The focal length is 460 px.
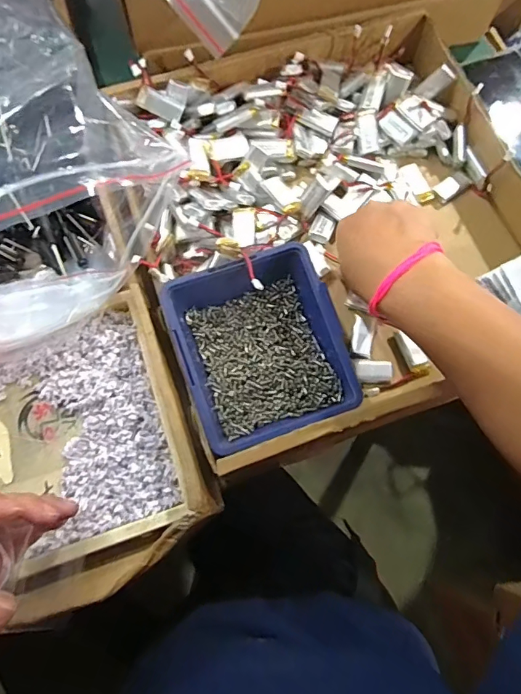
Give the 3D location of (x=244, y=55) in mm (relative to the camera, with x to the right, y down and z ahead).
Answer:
(-16, -288, 454)

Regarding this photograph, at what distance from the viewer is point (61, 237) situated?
409mm

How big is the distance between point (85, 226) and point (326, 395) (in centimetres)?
26.8

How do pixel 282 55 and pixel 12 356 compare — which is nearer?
pixel 12 356

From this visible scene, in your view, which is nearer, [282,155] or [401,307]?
[401,307]

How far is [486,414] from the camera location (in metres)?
0.280

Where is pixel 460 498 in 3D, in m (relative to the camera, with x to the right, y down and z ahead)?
(0.461, 0.348, 1.059)

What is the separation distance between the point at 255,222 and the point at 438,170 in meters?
0.204

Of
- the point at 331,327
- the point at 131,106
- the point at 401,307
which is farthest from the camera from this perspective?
the point at 131,106

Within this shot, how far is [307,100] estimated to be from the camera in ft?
1.511

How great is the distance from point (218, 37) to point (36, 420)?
339 mm

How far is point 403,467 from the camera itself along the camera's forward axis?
3.589ft

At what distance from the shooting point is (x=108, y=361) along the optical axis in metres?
0.387

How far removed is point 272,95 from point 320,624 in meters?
0.460

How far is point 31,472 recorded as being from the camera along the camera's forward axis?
1.221ft

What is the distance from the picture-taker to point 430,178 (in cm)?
46.9

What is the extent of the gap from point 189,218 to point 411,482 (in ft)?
2.978

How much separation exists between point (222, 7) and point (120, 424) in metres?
0.331

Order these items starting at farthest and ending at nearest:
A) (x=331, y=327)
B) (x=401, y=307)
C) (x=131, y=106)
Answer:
(x=131, y=106), (x=331, y=327), (x=401, y=307)

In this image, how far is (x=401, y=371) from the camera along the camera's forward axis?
399mm

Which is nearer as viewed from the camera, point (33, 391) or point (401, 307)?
point (401, 307)

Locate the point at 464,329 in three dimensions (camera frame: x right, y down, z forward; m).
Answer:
(0.123, -0.011, 0.278)

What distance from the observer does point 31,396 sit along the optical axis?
0.391m
